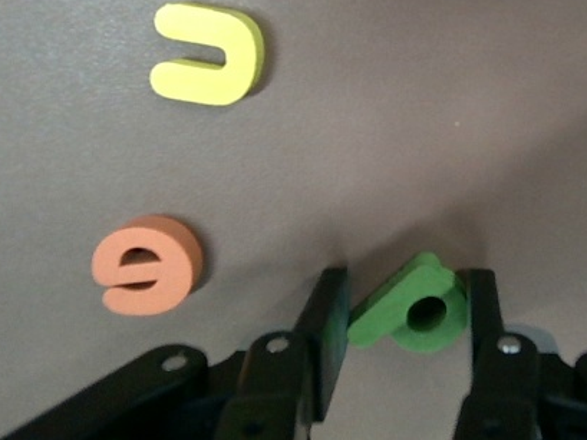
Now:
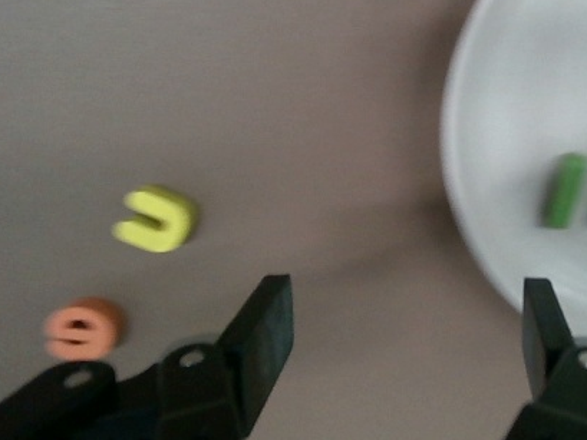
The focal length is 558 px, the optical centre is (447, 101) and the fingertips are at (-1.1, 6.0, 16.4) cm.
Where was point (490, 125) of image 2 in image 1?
out of view
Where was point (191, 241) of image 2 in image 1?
[268, 80]
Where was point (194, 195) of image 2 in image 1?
[257, 4]
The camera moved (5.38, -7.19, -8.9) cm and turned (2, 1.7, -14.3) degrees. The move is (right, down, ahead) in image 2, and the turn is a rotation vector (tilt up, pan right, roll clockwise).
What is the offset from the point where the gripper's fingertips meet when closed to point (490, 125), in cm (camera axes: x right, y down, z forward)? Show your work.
Match in image 1: out of view, so can't triangulate
Estimated depth ≈ 21.6 cm
Right of the camera = (x - centre x) · depth / focal length = (490 - 447) · 21.6 / 558 = 1.7 cm
Down from the camera = (y - centre y) · depth / focal length = (125 - 101) · 21.6 / 558 = 0.9 cm
From the fingertips = (right, down, depth) - fingertips = (1.7, 0.9, 21.6) - (-1.1, 6.0, 16.4) = (2.8, -5.1, 5.2) cm
Would the fingertips close on that exact spot? no
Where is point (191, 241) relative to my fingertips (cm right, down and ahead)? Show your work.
Match in image 1: (268, 80)
Lens distortion: small
Without the rotation = (268, 80) rotated by (-2, -1.7, 14.3) degrees = (259, 53)
Shift in y = 53 - 241 = -188 px
Pixels from centre = 53 - 101 = -48 px
Depth = (focal length · move down - pixels from centre · move ahead) / shift = (558 · (-7.19) - (-48) · (-8.9)) / (-188) = (-4012.02 - 427.2) / (-188) = -4439.22 / (-188) = 23.6 cm
Right of the camera = (x - centre x) · depth / focal length = (191 - 447) · 23.6 / 558 = -10.8 cm
Down from the camera = (y - centre y) · depth / focal length = (241 - 101) · 23.6 / 558 = 5.9 cm
From the fingertips = (right, down, depth) - fingertips = (-10.8, 5.9, 23.6) - (-1.1, 6.0, 16.4) = (-9.7, -0.1, 7.2) cm
Would the fingertips close on that exact spot? no
